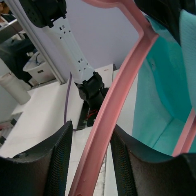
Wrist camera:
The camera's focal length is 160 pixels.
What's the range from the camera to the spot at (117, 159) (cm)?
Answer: 10.2 cm
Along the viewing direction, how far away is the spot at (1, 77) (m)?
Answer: 0.849 m
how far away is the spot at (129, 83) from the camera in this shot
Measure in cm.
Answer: 14.1 cm
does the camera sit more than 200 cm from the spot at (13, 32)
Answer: no
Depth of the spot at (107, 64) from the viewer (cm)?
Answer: 85.0 cm
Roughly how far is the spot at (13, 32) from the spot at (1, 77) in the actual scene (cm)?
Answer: 36.5 cm
